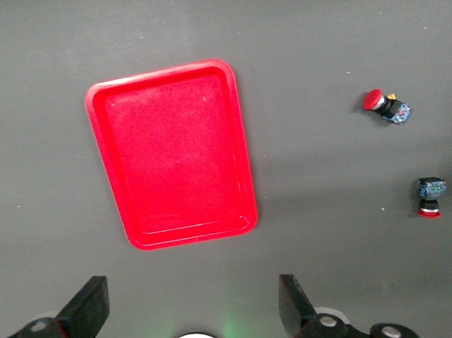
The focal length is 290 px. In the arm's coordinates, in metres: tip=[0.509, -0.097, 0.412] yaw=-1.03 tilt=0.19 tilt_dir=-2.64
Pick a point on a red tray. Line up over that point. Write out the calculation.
Red tray: at (167, 124)
Where the gripper would land: (208, 156)
Offset right in the picture ~ -0.074 m
Offset up in the picture ~ 0.063 m
Picture right, in the arm's axes = (cos(yaw), sin(yaw)) = (cos(-1.03), sin(-1.03)) = (0.515, -0.857)
Picture up, in the arm's axes = (-sin(yaw), cos(yaw)) = (0.857, 0.515)
Move = offset right * picture right + offset up * picture up = -0.074 * (0.515, -0.857) + 0.063 * (0.857, 0.515) = (0.016, 0.096) m
New position = tip + move = (0.509, -0.097) + (0.016, 0.096) = (0.525, -0.001) m
Distance to move = sqrt(0.016**2 + 0.096**2) = 0.097 m
Lined up already (within 0.02 m)? 0.097 >= 0.02, so no
